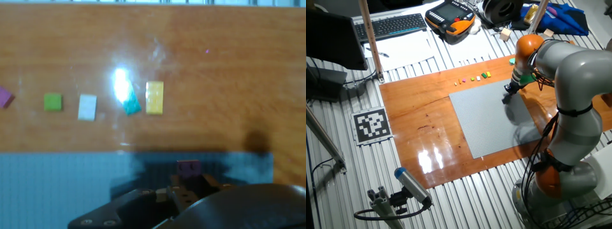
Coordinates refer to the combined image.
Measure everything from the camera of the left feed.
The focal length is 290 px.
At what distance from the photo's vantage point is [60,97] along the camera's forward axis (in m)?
0.278

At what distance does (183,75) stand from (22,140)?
6.88 inches

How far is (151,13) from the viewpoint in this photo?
11.59 inches

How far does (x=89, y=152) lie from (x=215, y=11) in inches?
7.61

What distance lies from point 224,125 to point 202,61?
0.227ft

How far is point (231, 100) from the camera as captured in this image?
0.301 metres

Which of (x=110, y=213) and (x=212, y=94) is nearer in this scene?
(x=110, y=213)

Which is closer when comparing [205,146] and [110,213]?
[110,213]

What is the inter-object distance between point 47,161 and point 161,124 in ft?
0.397

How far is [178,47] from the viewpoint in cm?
29.7

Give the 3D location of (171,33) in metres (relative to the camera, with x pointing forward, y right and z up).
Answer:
(0.296, 0.019, 0.083)

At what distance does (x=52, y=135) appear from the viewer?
0.287 metres

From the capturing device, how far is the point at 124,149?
0.960ft

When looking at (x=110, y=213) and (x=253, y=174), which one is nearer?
(x=110, y=213)

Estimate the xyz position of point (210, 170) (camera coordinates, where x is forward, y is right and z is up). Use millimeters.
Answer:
(299, 58, -57)

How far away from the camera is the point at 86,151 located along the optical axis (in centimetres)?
29.0

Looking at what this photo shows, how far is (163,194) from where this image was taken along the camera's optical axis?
13.8cm
